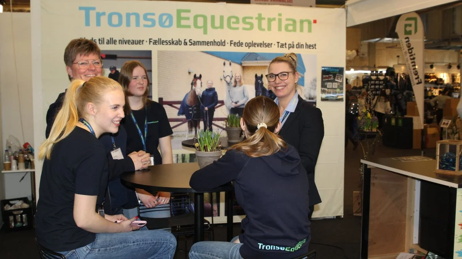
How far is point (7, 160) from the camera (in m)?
4.41
